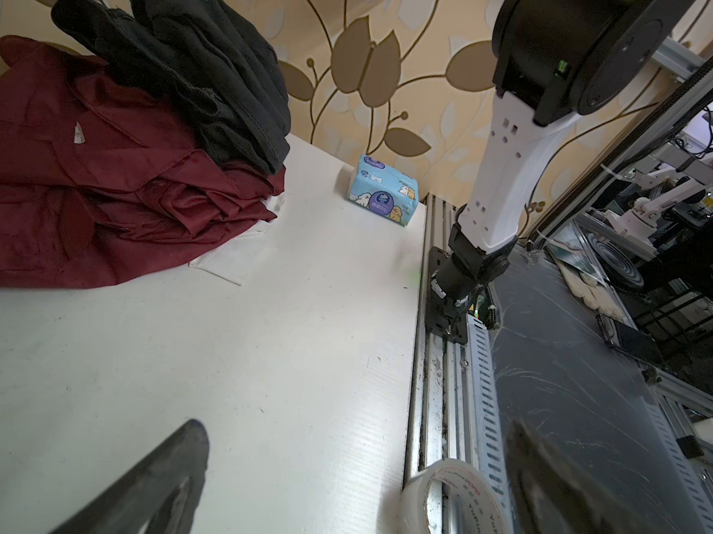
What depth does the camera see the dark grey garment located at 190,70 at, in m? 0.377 metres
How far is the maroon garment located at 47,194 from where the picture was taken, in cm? 34.0 centimetres
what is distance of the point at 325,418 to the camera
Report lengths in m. 0.319 metres
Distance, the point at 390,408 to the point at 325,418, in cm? 8.0 centimetres
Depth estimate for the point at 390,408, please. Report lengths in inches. 13.9 inches
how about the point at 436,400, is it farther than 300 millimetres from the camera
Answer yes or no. yes
